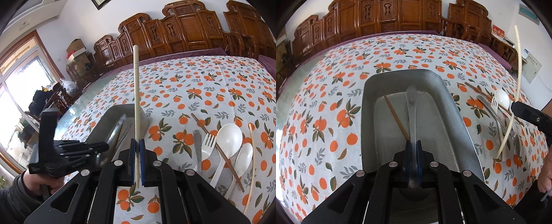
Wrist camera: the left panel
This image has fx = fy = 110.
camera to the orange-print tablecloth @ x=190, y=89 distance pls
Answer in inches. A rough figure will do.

12 inches.

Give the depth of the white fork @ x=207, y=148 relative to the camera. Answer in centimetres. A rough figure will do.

16 centimetres.

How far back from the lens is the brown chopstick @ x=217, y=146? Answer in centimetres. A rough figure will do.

14 centimetres.

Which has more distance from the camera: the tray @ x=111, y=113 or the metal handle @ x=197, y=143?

The tray.

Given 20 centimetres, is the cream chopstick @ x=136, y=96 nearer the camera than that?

Yep.

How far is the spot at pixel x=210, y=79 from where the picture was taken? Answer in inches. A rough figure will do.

11 inches.

